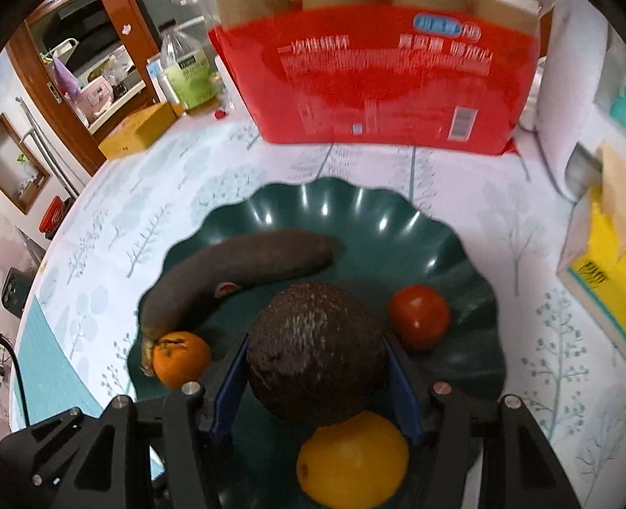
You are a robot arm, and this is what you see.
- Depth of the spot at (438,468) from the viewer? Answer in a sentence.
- I'd say 4.0 centimetres.
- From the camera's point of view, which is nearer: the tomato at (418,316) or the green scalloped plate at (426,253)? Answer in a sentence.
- It looks like the tomato is nearer.
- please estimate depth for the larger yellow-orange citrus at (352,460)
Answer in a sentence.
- The larger yellow-orange citrus at (352,460) sits about 7.3 centimetres away.
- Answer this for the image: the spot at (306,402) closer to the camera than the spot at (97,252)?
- Yep
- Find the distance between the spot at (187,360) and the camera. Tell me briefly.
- 12.5 centimetres, roughly.
